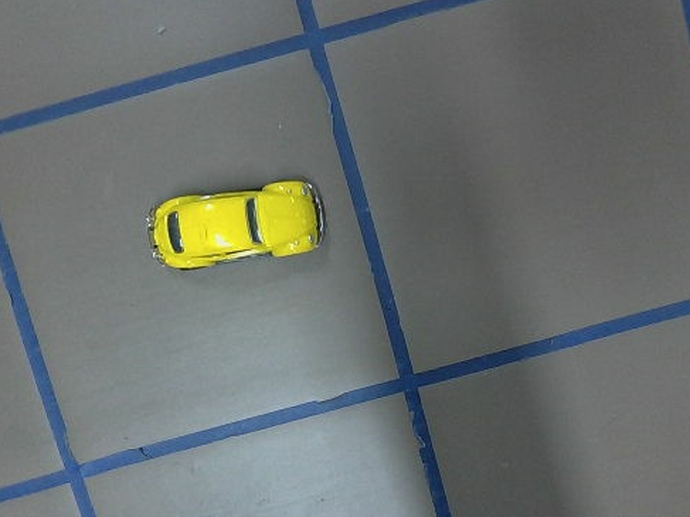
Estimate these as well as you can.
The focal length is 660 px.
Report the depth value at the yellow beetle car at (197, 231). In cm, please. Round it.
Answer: 38
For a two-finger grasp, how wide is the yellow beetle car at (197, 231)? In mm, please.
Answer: 39
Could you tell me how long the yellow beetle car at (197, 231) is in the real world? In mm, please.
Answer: 105
